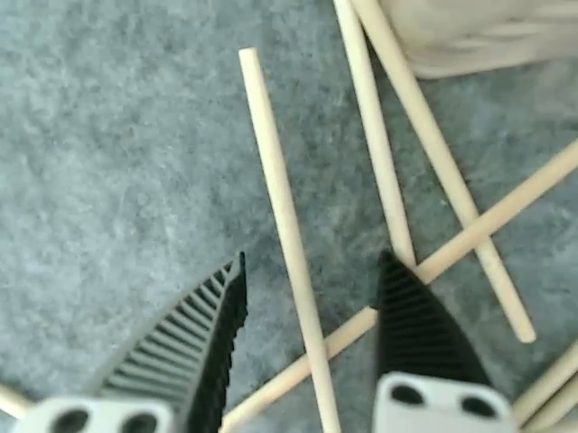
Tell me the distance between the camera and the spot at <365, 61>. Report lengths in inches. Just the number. 4.8
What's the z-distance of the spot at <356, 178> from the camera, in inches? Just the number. 5.2
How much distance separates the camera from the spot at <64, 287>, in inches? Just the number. 5.5
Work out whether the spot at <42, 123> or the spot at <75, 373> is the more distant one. spot at <75, 373>
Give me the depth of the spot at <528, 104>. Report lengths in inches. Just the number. 5.1
